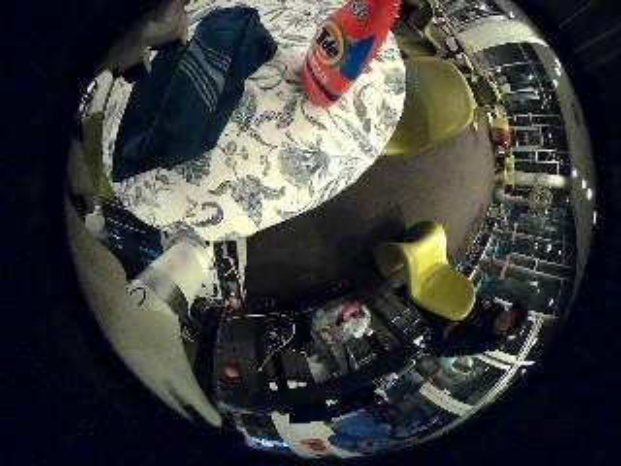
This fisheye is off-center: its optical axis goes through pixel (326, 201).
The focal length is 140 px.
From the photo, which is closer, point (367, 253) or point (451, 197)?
point (367, 253)

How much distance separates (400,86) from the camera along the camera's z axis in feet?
1.037

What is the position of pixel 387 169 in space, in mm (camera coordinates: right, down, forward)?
(533, -229, 1301)

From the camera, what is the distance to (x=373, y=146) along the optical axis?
11.55 inches

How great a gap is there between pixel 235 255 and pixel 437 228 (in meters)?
1.379

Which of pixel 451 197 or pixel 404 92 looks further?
pixel 451 197

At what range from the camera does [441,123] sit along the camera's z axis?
517 mm

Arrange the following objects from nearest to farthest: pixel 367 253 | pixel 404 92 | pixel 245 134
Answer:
pixel 245 134
pixel 404 92
pixel 367 253

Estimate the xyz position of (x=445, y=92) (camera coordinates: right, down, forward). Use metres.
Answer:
(0.517, -0.457, 0.449)

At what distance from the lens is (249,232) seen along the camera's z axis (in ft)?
0.727

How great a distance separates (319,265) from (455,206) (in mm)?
2199

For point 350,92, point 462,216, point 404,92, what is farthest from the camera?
point 462,216

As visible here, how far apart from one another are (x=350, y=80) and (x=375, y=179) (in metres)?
1.163

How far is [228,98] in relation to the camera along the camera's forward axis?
0.537ft

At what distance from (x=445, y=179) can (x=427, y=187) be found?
18.58 inches

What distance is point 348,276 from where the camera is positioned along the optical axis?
1.229 m

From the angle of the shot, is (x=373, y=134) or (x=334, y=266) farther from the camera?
(x=334, y=266)

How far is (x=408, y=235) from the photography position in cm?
128.8

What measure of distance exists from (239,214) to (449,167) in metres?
2.429

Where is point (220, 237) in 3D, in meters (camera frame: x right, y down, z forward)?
(-0.183, 0.072, 0.204)

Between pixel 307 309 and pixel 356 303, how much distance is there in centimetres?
37.0

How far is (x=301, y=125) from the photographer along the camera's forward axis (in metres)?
0.239

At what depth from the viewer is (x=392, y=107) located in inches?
12.14
